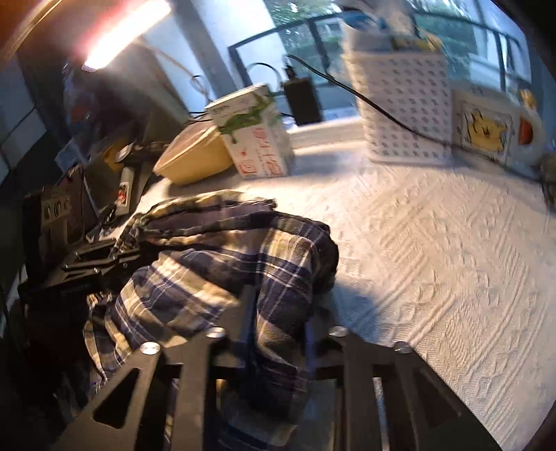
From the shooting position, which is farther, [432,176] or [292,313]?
[432,176]

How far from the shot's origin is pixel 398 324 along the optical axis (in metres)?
0.10

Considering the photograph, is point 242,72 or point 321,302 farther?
point 242,72

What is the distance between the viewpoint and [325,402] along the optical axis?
0.09m

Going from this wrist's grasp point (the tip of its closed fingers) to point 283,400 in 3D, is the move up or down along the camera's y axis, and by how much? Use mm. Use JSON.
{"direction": "down", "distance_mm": 38}

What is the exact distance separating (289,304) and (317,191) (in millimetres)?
132

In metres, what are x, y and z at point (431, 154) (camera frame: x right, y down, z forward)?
(0.147, -0.078, 0.150)

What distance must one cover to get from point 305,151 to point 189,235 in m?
0.18

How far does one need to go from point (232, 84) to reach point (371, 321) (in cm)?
206.2

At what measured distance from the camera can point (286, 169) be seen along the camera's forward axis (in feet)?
0.75

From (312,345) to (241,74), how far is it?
2136mm

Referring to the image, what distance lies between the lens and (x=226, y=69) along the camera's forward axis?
141.6cm

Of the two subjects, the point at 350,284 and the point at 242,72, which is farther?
the point at 242,72

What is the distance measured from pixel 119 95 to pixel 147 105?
9.7 cm

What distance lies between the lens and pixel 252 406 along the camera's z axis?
0.07 meters

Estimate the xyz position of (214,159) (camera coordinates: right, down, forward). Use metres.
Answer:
(-0.078, -0.100, 0.253)

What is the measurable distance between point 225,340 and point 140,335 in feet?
0.26

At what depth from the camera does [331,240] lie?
0.368 feet

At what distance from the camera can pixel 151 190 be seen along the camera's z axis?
1.235ft

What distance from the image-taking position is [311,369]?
0.06 metres

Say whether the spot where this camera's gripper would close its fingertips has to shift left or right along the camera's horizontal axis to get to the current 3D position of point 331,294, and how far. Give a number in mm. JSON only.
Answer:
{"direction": "right", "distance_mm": 34}

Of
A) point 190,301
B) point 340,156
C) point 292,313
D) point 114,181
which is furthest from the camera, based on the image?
point 114,181

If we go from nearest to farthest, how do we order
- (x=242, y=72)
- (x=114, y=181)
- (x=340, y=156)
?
(x=340, y=156) < (x=114, y=181) < (x=242, y=72)

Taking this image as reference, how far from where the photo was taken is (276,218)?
12.3 centimetres

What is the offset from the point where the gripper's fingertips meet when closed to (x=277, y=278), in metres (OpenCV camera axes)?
(0.000, -0.017, -0.029)

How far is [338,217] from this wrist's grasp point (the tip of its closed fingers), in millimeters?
81

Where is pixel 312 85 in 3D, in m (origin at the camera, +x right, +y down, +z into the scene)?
(0.047, -0.190, 0.215)
